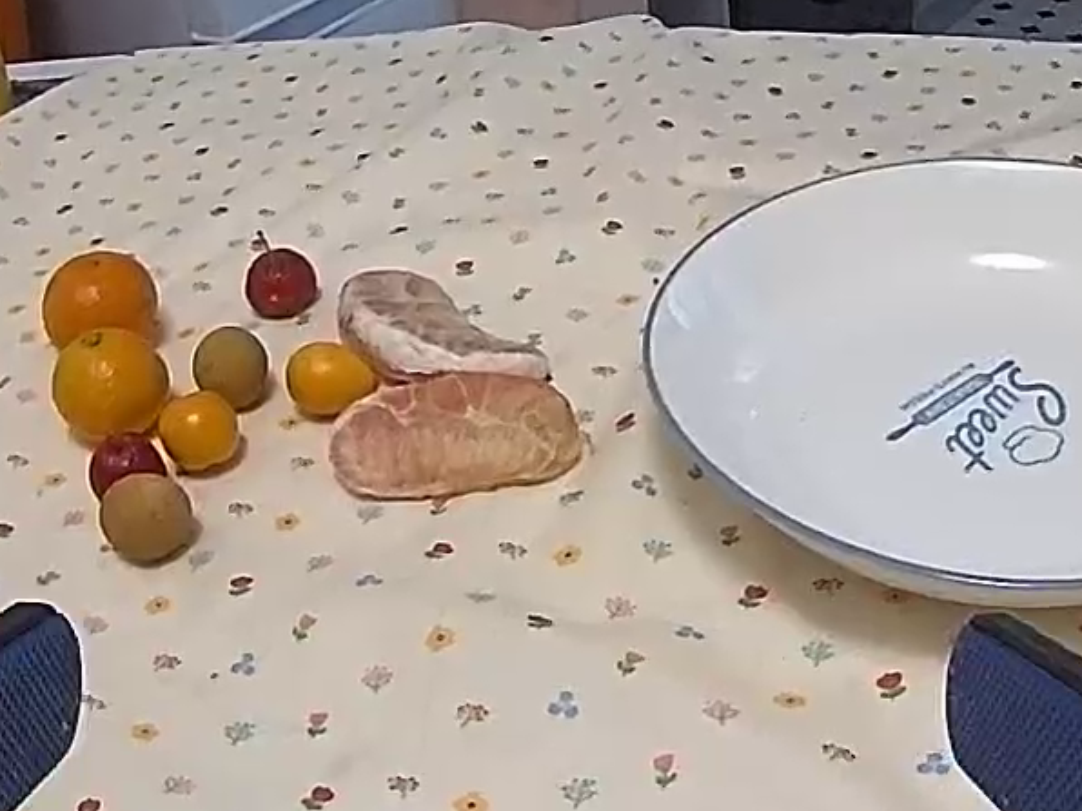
Would a person facing the camera see the peeled pomelo segment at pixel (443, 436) to the left of the yellow-green fruit at pixel (231, 361)?
Answer: Yes.
Setting something down next to the peeled pomelo segment but not between the peeled pomelo segment and the yellow-green fruit at pixel (231, 361), which side of the peeled pomelo segment should it go, left or right?
Answer: Right.
Tapping the white plate at pixel (977, 378) on its right edge sends it which way, away from the centre or toward the centre of the image?
Answer: Toward the centre.
